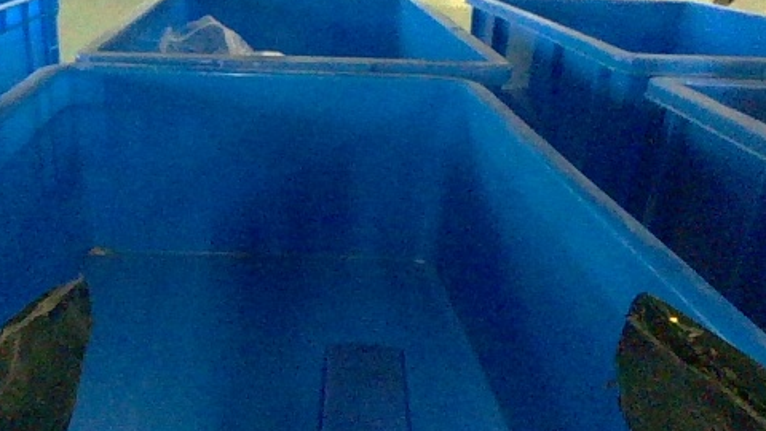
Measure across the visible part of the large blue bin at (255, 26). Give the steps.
True size ≈ 34.9 cm
Endpoints: (129, 18), (476, 41)
Size in the image = √((476 - 129)² + (41 - 18)²) = 348 px
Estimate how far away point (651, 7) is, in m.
0.955
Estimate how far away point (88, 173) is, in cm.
50.5
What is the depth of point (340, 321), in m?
0.461
